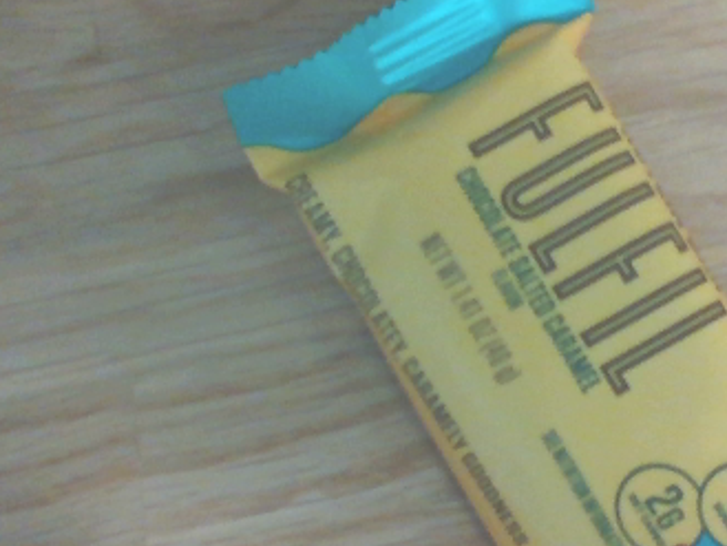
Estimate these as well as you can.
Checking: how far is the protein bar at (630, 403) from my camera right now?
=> ~0.183 m
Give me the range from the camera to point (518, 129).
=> ~0.189 m
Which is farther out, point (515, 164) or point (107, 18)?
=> point (107, 18)
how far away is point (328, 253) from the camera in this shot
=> ~0.192 m
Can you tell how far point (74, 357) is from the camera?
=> ~0.207 m
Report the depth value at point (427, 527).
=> ~0.201 m
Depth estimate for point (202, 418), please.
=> ~0.205 m
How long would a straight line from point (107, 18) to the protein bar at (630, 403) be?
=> ~0.104 m
